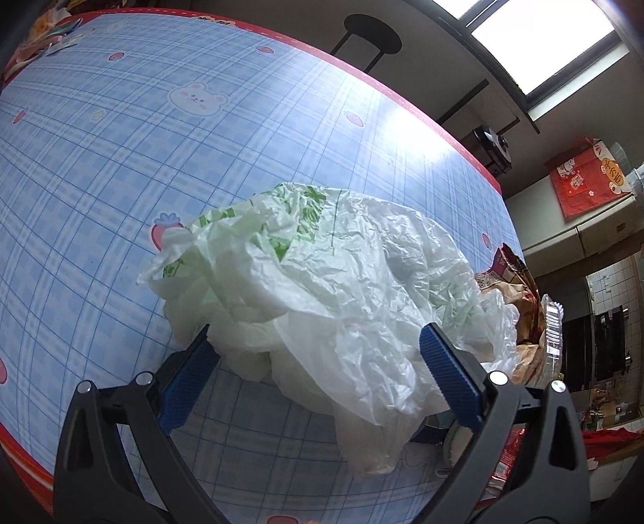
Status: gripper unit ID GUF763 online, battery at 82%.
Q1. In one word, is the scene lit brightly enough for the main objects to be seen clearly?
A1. Yes

Q2. Give me the range from the camera to the white plastic bag near (322, 290). Tell me briefly.
A2. Somewhere near 0.094 metres.

Q3. How far into the scene is the spot at (242, 116), counting from the camera? Tell me briefly.
A3. 0.205 metres, roughly.

Q4. Which is closest to the camera between the spot at (457, 180) and the spot at (208, 302)? Tell me briefly.
A4. Going with the spot at (208, 302).

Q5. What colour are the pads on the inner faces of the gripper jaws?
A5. The pads are blue.

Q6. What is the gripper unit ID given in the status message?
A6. The gripper unit ID is GUF763.

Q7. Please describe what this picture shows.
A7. A crumpled plastic bag lies on a table with a checked cloth, with dark gripper jaws in the foreground and a room with stools, a window and a kitchen area in the background.

